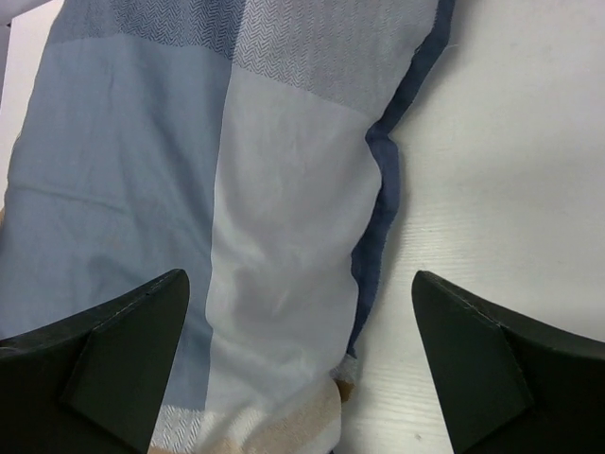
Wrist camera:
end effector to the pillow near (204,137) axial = 3.9 inches
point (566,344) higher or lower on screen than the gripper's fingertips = lower
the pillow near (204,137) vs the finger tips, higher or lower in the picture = higher
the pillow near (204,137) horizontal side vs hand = left
